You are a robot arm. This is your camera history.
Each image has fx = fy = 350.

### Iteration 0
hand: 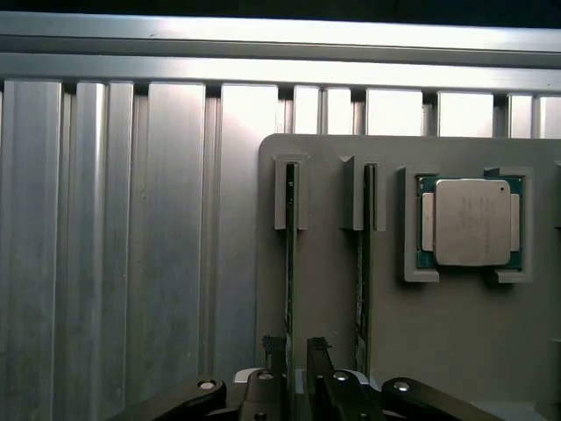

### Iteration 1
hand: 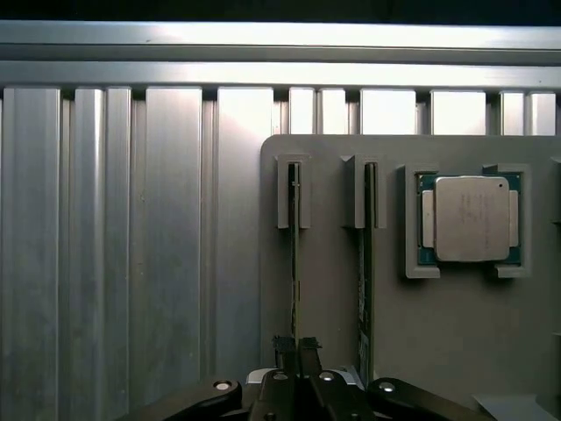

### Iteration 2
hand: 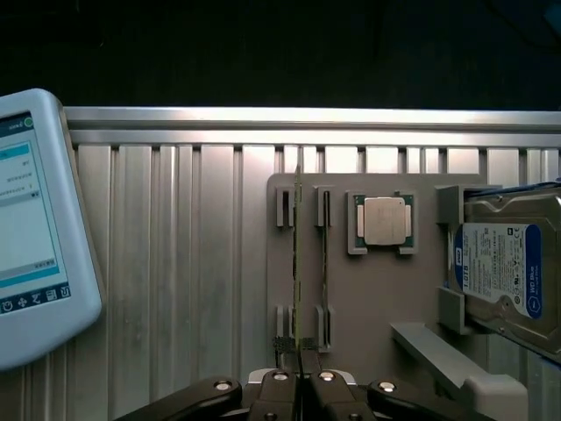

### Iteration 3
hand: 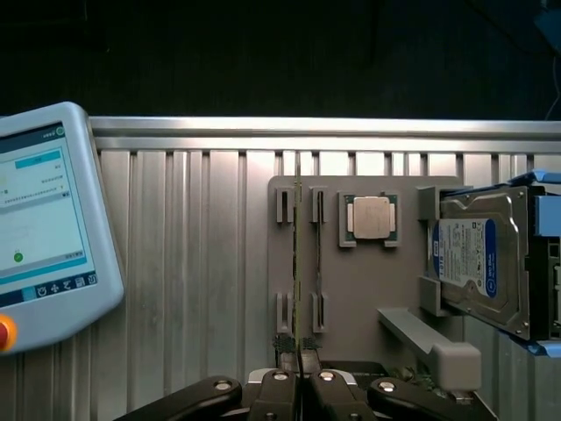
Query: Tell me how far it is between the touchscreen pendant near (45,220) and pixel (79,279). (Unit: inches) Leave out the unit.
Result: 2.7
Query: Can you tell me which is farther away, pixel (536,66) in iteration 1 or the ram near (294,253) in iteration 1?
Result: pixel (536,66) in iteration 1
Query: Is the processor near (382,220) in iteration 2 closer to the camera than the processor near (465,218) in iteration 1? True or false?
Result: False
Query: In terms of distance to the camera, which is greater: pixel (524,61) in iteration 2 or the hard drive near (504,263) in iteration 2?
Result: pixel (524,61) in iteration 2
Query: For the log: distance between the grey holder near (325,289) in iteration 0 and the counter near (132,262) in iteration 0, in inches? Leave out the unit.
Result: 4.2
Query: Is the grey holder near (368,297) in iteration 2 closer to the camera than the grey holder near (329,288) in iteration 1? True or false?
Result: False
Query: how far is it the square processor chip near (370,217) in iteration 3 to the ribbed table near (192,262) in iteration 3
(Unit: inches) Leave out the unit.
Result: 7.7
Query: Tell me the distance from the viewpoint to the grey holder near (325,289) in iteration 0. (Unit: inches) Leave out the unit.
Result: 7.1
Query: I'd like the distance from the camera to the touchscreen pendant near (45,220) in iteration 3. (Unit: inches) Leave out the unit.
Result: 13.3
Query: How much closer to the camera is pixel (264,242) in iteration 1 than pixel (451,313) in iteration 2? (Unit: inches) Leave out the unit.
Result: 4.5
